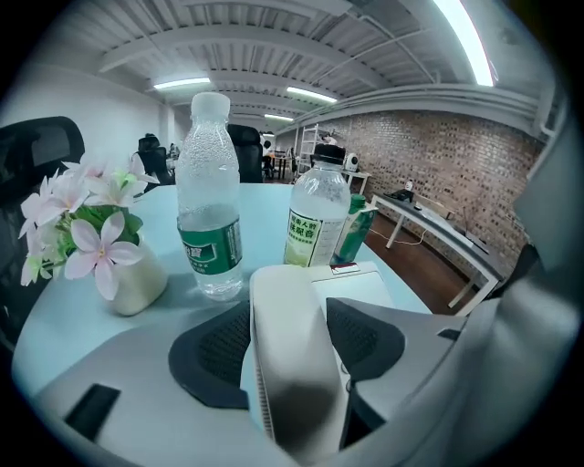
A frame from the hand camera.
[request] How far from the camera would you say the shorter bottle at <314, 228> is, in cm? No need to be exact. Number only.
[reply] 13
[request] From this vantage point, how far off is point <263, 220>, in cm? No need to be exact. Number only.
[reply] 38
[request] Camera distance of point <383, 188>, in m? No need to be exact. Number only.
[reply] 2.66
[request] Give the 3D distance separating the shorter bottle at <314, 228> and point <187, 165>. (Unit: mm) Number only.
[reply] 123
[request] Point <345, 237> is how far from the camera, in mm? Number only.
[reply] 237
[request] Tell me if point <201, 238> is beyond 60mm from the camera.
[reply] yes
